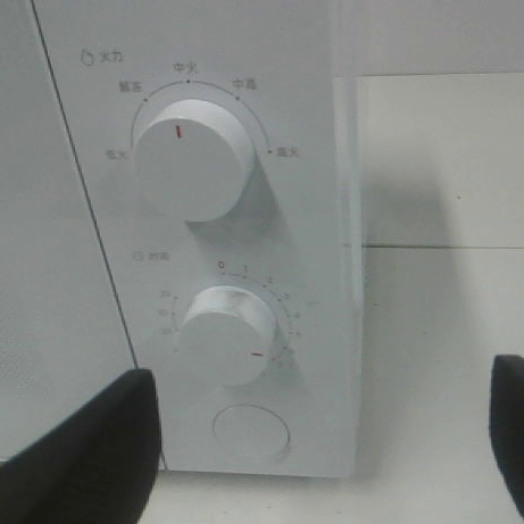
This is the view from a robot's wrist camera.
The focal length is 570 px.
From the fingertips, the distance to the microwave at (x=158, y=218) comes to 112 mm.
